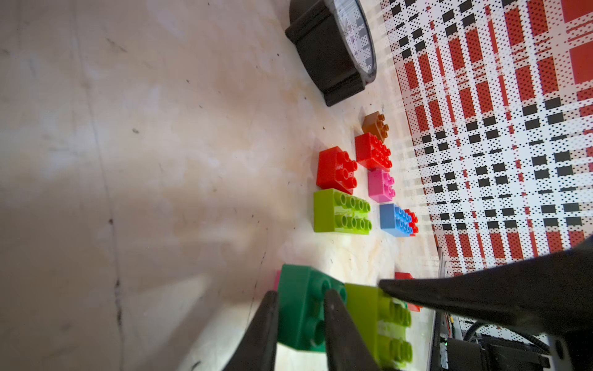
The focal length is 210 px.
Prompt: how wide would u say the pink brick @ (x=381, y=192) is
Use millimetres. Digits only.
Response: 30

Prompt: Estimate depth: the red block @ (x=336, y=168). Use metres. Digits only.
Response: 0.176

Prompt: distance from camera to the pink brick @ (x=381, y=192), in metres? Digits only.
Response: 0.256

